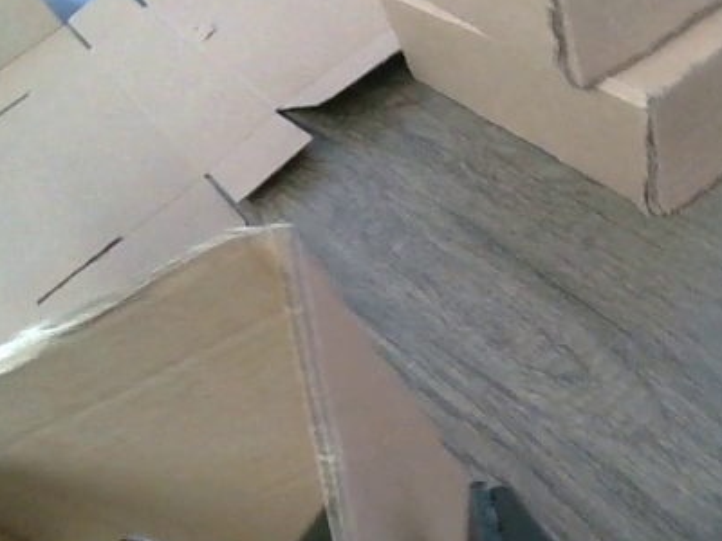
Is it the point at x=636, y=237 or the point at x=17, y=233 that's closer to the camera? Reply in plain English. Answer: The point at x=636, y=237 is nearer.
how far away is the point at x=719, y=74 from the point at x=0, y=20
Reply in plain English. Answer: About 0.607 metres apart.
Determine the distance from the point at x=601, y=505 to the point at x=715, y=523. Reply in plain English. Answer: Around 0.035 metres, point to point.
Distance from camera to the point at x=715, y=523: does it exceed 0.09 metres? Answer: yes
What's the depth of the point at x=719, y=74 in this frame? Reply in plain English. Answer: The depth is 0.255 metres.
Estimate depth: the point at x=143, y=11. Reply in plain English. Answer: The point at x=143, y=11 sits about 0.604 metres away.
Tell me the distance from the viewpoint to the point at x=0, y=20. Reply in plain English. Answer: 0.637 metres, roughly.
